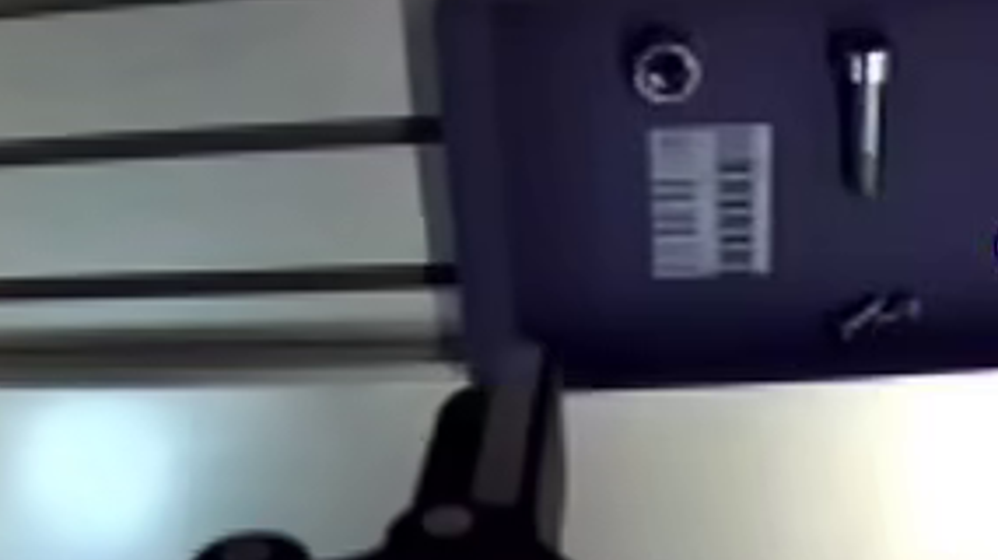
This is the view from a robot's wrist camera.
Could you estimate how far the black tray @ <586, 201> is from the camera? 405 millimetres
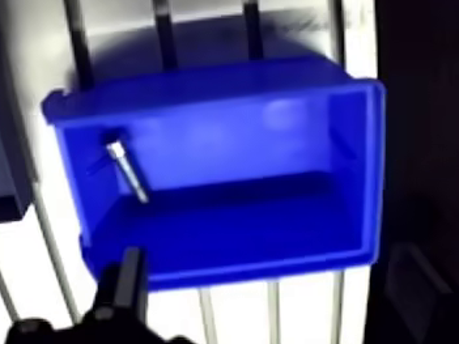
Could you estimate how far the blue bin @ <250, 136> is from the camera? 304 millimetres
